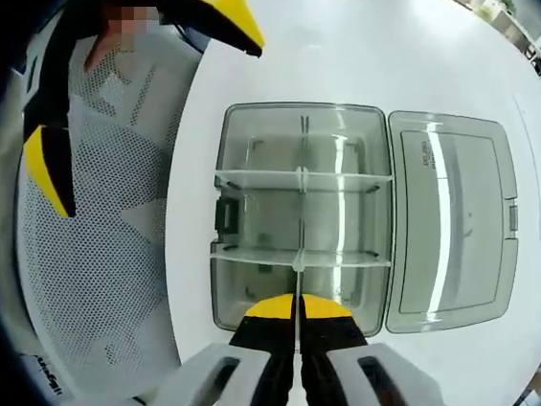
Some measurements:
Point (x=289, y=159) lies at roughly 171 mm from the camera.
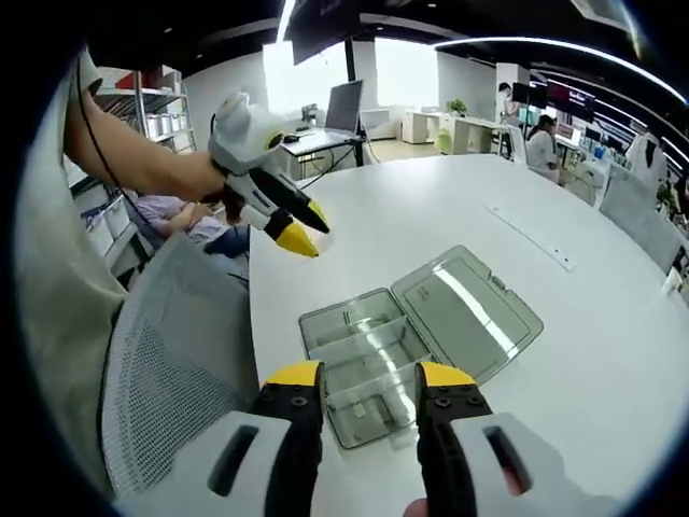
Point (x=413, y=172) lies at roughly 739 mm from the camera.
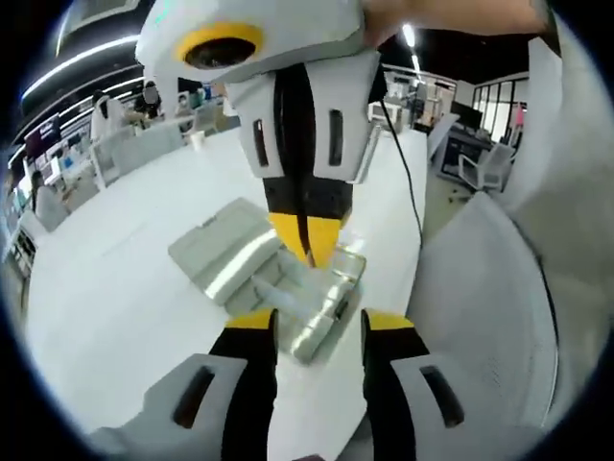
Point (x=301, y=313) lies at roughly 217 mm from the camera.
